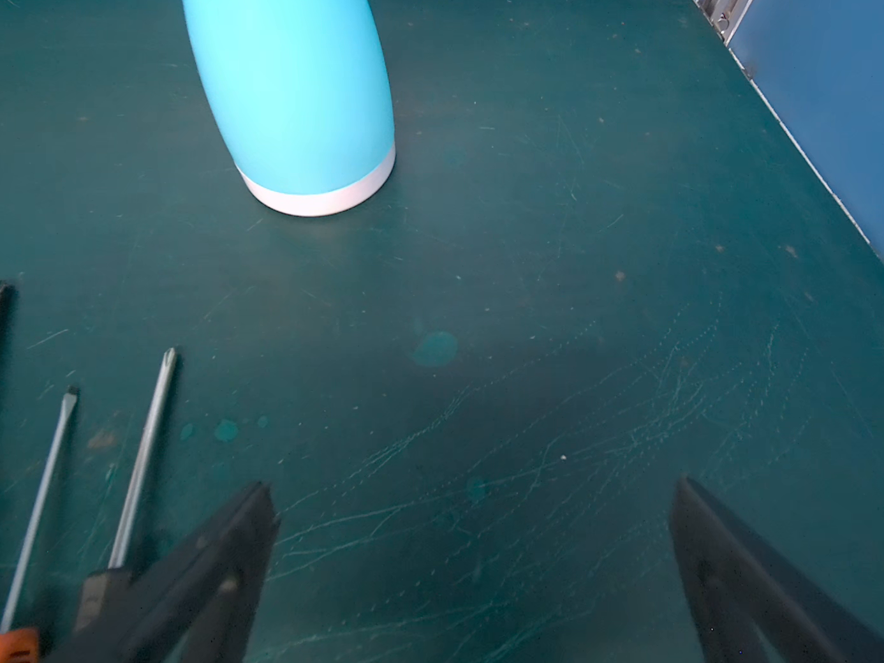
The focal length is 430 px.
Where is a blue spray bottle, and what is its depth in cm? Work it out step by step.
Pixel: (289, 74)
Edges: (199, 73), (378, 32)
Apparent span = sqrt((378 - 199)**2 + (73 - 32)**2) = 184 px
Physical span ~ 7.7 cm
Distance from the camera = focal length * physical span / apparent span = 430 * 7.7 / 184 = 18.0 cm
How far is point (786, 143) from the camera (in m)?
0.29
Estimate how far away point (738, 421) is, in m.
0.18
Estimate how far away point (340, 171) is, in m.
0.21
